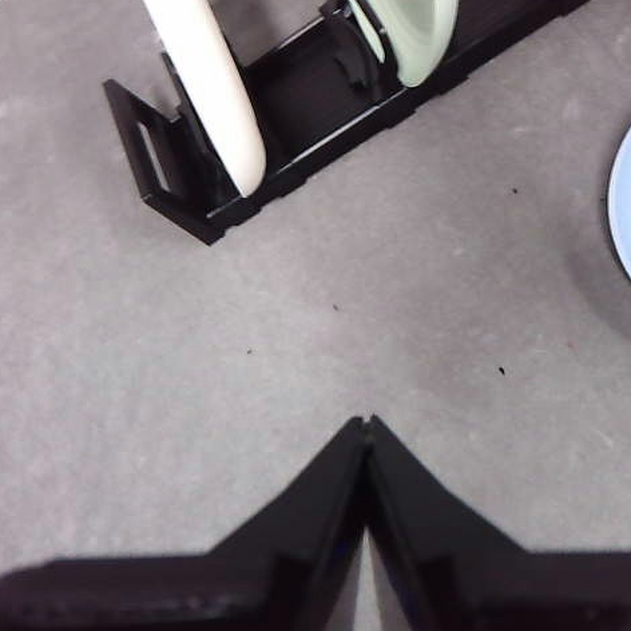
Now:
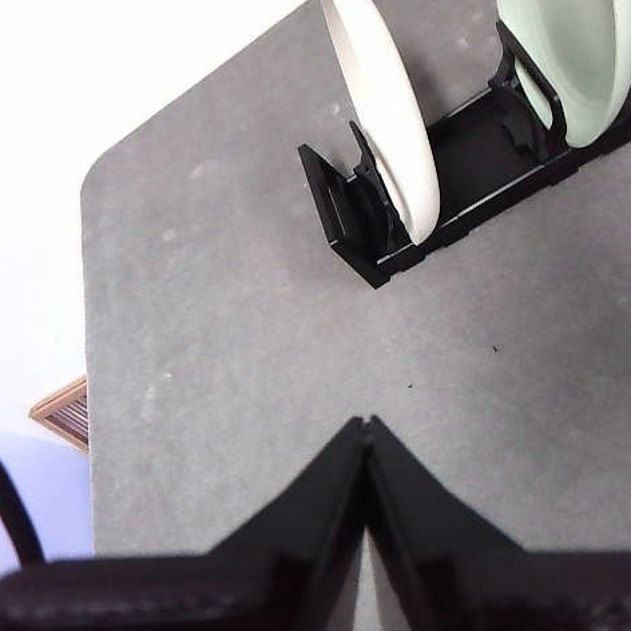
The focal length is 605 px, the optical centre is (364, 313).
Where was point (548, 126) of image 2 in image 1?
[382, 61]
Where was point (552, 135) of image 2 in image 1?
[384, 73]
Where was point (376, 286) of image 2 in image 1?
[209, 243]
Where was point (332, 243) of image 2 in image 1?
[145, 199]
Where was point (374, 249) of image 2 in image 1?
[203, 201]
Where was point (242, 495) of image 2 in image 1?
[71, 482]
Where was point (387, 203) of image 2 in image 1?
[213, 149]
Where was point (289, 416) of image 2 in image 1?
[119, 392]
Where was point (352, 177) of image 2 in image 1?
[176, 117]
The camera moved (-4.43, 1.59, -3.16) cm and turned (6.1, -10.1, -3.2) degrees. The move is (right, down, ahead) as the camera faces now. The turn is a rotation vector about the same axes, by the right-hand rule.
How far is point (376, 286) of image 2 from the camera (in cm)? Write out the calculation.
Match in image 1: (209, 243)
Lens distortion: small
With the camera's turn undone = (209, 243) rotated by (-6.1, 10.1, 3.2) degrees = (322, 304)
Disparity in x = 322 - 376 = -54 px
Pixels from centre = 322 - 364 = -42 px
Depth = (focal length · move right - pixels from centre · move ahead) / disparity = (605 · (-4.43) - (-42) · (-3.16)) / (-54) = (-2680.15 - 132.72) / (-54) = -2812.87 / (-54) = 52.1 cm
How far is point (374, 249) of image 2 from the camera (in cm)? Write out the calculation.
Match in image 1: (203, 201)
Lens distortion: small
With the camera's turn undone = (203, 201) rotated by (-6.1, 10.1, 3.2) degrees = (319, 263)
Disparity in x = 319 - 374 = -55 px
Pixels from centre = 319 - 364 = -45 px
Depth = (focal length · move right - pixels from centre · move ahead) / disparity = (605 · (-4.43) - (-45) · (-3.16)) / (-55) = (-2680.15 - 142.2) / (-55) = -2822.35 / (-55) = 51.3 cm
